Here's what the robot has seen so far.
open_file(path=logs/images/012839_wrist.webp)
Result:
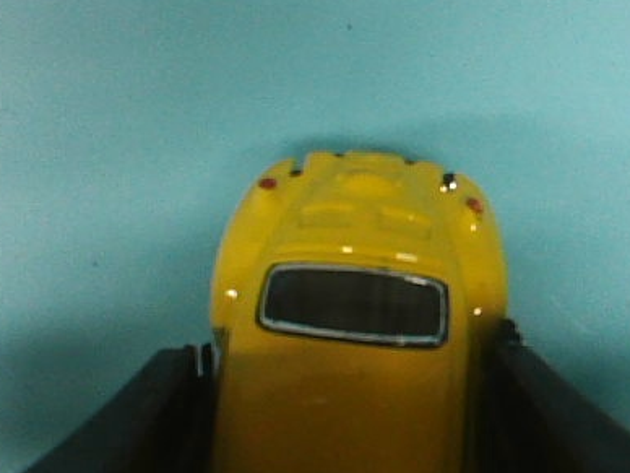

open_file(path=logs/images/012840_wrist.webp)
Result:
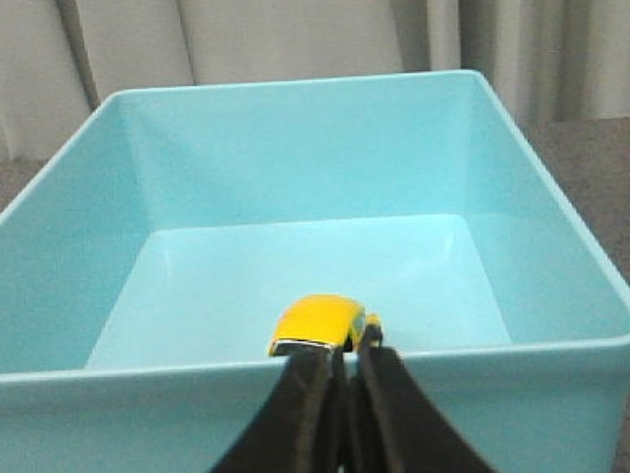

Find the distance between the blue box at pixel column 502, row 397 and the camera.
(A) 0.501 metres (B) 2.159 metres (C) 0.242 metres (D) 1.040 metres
C
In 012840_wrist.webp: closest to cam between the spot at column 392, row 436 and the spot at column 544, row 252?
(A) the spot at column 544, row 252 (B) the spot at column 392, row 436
B
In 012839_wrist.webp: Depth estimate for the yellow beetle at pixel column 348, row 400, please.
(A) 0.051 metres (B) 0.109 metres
B
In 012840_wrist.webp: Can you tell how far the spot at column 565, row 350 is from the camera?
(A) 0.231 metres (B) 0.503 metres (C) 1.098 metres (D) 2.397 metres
A
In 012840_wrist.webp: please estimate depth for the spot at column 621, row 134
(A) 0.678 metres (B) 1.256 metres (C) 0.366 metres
A
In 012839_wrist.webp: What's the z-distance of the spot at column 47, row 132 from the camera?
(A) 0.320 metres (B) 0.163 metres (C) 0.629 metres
B
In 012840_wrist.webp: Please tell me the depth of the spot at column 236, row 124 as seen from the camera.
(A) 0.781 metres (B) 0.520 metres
B
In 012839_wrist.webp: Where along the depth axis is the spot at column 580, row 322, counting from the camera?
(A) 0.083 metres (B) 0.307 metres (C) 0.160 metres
C
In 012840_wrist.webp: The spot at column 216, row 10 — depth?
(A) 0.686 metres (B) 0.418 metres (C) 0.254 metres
A
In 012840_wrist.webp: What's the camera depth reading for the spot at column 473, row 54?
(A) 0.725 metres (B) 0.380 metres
A
